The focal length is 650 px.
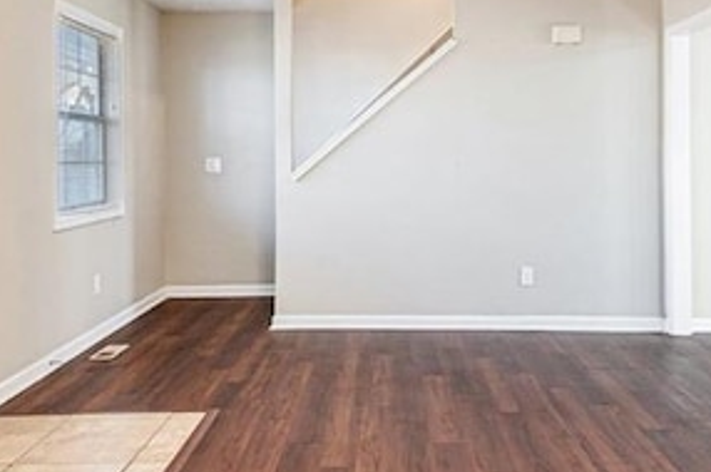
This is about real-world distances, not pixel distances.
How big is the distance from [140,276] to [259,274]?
104cm

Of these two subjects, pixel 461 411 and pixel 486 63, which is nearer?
pixel 461 411

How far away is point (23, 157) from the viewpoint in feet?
11.6

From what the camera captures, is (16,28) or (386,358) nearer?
(16,28)

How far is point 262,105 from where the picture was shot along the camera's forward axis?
5740 millimetres

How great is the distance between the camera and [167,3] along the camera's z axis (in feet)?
17.4

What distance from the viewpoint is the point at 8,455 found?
9.36 ft

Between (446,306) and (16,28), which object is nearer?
(16,28)

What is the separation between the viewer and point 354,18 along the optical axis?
5.91m

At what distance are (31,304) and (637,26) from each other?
4.30 m

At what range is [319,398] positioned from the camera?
345 cm

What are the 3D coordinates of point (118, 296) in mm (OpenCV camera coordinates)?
(-1716, 414, 4939)

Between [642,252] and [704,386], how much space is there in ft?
4.31

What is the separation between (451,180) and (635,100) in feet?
4.75

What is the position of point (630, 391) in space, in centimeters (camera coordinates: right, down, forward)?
(147, 81, 348)

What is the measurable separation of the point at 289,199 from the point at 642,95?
8.76 feet

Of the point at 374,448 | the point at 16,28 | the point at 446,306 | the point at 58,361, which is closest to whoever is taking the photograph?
the point at 374,448

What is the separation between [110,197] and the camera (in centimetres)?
491

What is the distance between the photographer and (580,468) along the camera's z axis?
263cm

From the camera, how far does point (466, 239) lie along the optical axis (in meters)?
4.75

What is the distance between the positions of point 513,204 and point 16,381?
3.26 metres

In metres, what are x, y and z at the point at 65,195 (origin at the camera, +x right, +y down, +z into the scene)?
(-1.87, -0.29, 4.34)

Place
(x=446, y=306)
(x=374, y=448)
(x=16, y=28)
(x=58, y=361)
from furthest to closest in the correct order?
(x=446, y=306), (x=58, y=361), (x=16, y=28), (x=374, y=448)
